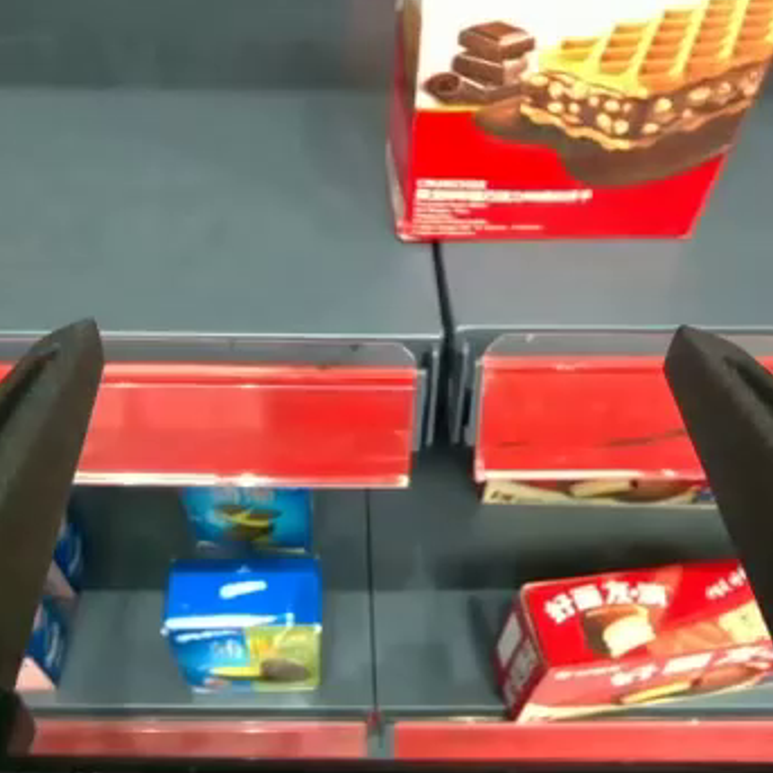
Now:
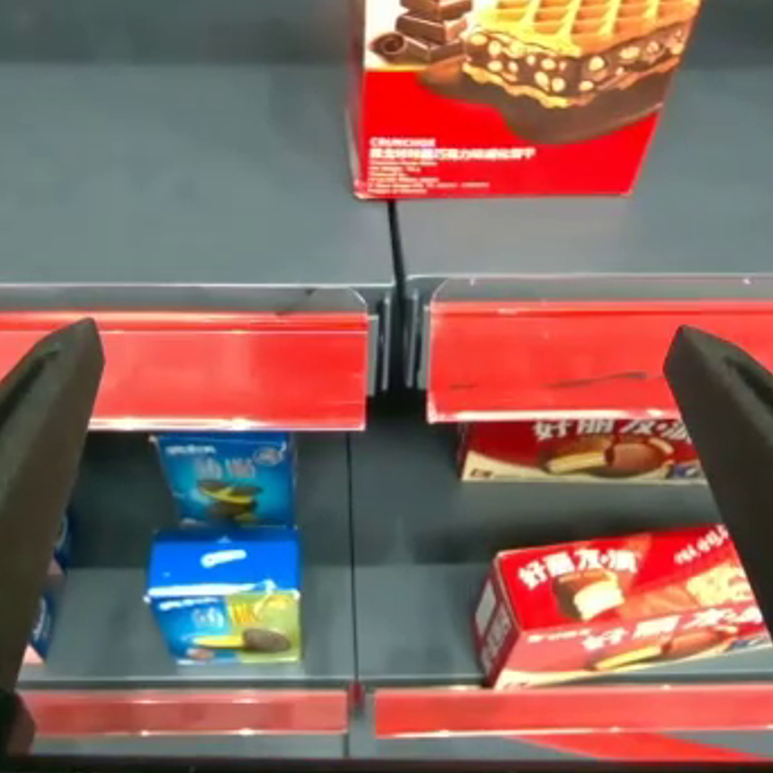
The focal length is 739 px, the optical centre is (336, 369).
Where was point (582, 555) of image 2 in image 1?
[611, 588]
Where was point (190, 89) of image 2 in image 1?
[220, 116]
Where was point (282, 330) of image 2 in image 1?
[324, 384]
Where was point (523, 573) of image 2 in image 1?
[550, 607]
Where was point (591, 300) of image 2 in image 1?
[652, 355]
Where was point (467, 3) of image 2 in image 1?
[529, 42]
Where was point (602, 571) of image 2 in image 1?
[632, 605]
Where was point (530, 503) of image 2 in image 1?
[557, 532]
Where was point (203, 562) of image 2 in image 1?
[223, 593]
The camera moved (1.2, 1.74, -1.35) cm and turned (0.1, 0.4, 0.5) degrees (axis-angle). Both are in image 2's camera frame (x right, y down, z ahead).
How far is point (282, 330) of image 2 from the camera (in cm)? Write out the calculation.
Same point in image 1: (324, 384)
Lens distortion: small
Corrected for the turn = (324, 384) rotated by (-0.1, -0.4, -0.5) degrees = (319, 385)
Disparity in y = 385 - 330 = 55 px
Pixels from centre = 385 - 369 = 16 px
Depth = (focal length × move down - pixels from centre × move ahead) / disparity = (739 × 1.74 - 16 × (-1.35)) / 55 = (1285.86 - (-21.6)) / 55 = 1307.46 / 55 = 23.8 cm
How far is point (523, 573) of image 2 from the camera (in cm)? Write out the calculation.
Same point in image 1: (550, 607)
Lens distortion: small
Corrected for the turn = (550, 607) rotated by (-0.1, -0.4, -0.5) degrees = (547, 606)
Disparity in y = 606 - 573 = 33 px
Pixels from centre = 606 - 369 = 237 px
Depth = (focal length × move down - pixels from centre × move ahead) / disparity = (739 × 1.74 - 237 × (-1.35)) / 33 = (1285.86 - (-319.95)) / 33 = 1605.81 / 33 = 48.7 cm
